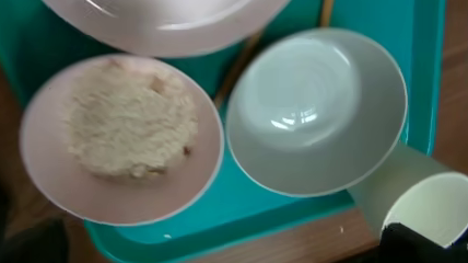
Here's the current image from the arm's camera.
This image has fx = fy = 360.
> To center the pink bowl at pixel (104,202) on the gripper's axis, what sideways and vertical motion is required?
3.3 inches left, 3.8 inches down
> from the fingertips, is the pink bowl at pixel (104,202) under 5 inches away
no
